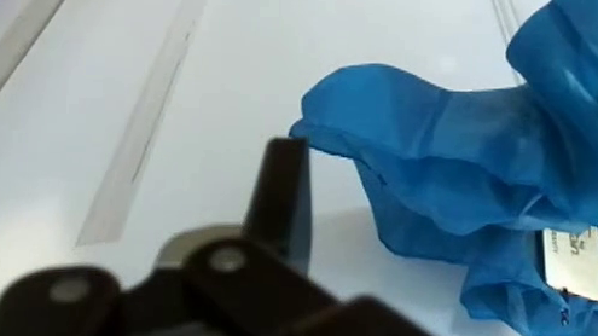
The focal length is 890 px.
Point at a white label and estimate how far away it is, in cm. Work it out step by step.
Position in the image: (572, 250)
Opposite edges: (573, 234), (576, 293)
Size in pixels = sqrt((576 - 573)^2 + (293 - 234)^2) = 59 px
Physical size: about 2.6 cm
Distance = focal length * physical size / size in pixels = 890 * 2.6 / 59 = 39.2 cm
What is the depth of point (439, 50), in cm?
69.5
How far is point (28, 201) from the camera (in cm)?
56.3
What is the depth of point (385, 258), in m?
0.45
